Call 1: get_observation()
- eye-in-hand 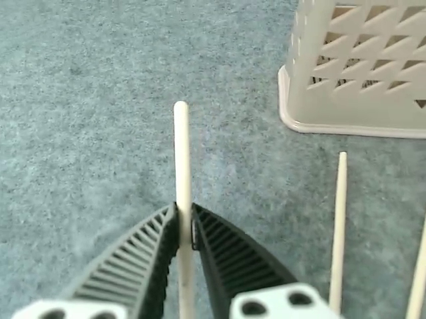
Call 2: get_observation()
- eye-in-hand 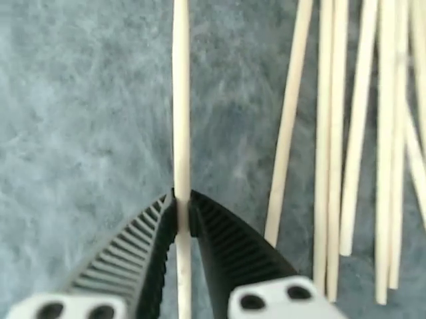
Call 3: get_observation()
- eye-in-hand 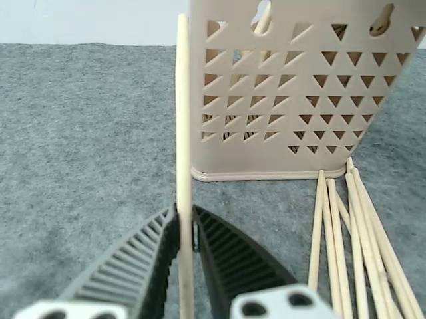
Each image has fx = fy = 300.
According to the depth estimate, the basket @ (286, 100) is twenty centimetres from the camera.
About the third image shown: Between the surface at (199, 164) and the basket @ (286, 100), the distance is nine centimetres.
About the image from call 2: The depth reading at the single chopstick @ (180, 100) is twelve centimetres.
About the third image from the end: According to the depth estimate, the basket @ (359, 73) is seventeen centimetres from the camera.
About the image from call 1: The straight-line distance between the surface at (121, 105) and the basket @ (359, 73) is eighteen centimetres.
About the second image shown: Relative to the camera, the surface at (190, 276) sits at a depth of thirteen centimetres.
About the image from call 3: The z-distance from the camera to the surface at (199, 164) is twenty-four centimetres.
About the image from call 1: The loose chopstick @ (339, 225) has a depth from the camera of nineteen centimetres.
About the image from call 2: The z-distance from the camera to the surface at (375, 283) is fourteen centimetres.
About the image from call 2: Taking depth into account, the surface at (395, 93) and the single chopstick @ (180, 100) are ten centimetres apart.
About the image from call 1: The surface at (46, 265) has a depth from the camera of eighteen centimetres.
